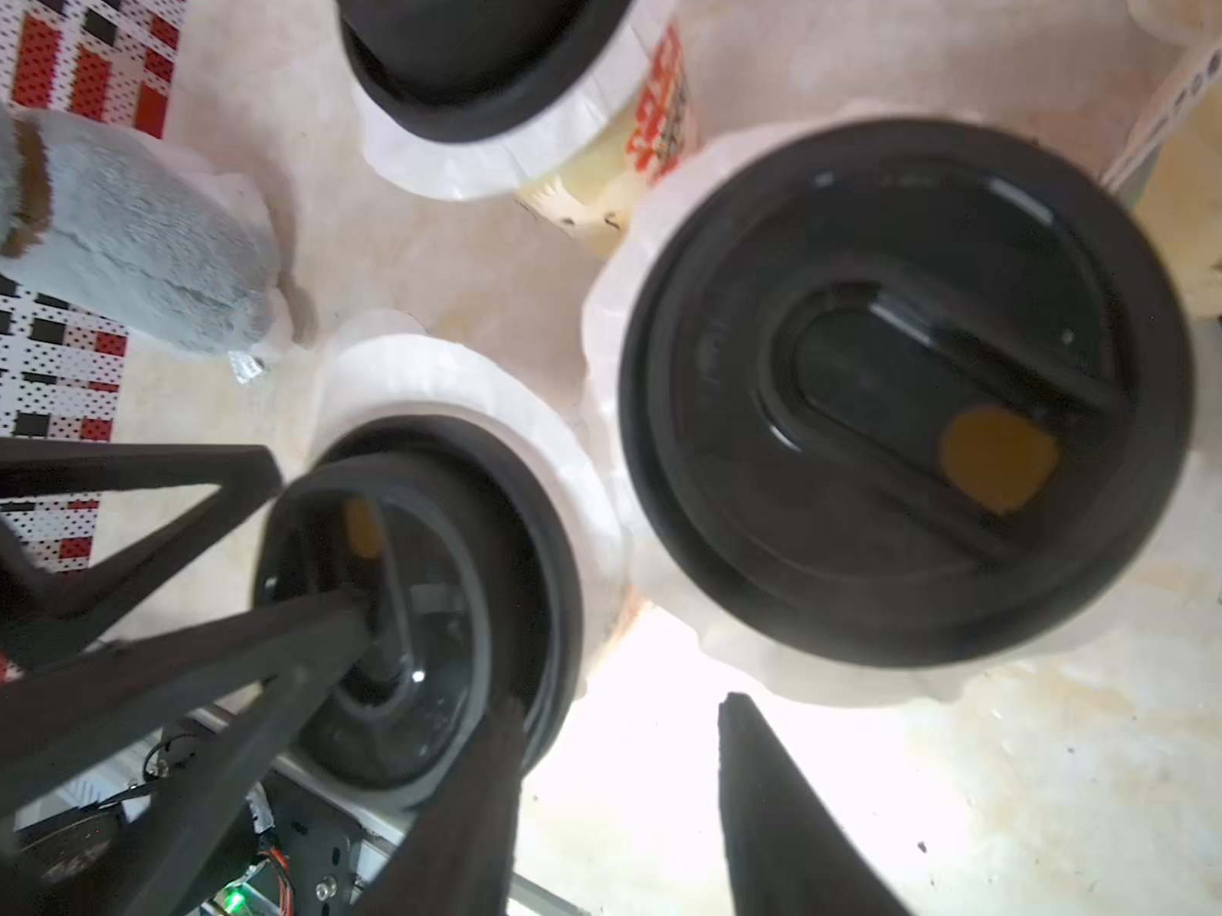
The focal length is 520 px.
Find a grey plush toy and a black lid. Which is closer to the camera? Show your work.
Grey plush toy: at (54, 196), depth ≈ 29.9 cm
Black lid: at (908, 371), depth ≈ 8.2 cm
Depths: 8.2 < 29.9
Closer to the camera: black lid
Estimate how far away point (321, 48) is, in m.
0.404
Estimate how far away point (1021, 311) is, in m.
0.077
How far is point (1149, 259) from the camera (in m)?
0.073
